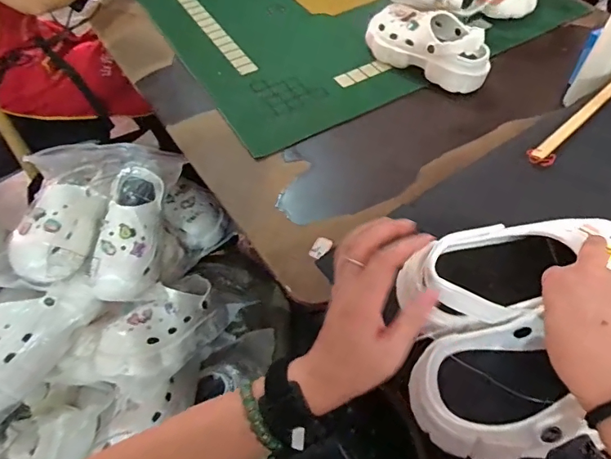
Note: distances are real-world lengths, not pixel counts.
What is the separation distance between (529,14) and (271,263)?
2.733 feet

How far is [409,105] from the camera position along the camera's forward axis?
34.36 inches

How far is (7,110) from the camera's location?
1039 mm

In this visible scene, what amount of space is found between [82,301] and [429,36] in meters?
0.76

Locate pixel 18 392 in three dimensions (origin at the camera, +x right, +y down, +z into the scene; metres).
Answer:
(-0.408, 0.231, 0.671)

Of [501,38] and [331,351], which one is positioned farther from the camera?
[501,38]

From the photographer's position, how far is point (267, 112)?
874mm

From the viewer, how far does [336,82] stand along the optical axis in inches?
35.57

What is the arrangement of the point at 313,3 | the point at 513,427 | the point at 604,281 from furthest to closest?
the point at 313,3 → the point at 513,427 → the point at 604,281

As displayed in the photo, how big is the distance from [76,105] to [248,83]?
512 millimetres

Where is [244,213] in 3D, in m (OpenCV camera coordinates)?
(-0.095, -0.026, 0.719)

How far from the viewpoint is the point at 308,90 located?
903 mm

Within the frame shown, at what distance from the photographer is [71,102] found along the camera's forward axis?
1.13m

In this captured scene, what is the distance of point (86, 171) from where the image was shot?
846 millimetres

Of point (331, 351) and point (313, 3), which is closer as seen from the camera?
point (331, 351)

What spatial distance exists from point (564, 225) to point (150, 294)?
2.087 ft

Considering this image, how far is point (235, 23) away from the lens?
1.04 m

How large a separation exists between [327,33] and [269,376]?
2.755 ft

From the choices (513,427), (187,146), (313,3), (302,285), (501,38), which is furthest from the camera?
(313,3)

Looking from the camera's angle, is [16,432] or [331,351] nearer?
[331,351]

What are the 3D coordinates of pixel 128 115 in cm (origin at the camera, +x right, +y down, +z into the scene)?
(-47.5, -30.6, 124.0)

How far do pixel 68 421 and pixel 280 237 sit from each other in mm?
415

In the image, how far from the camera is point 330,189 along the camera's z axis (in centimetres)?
75.4
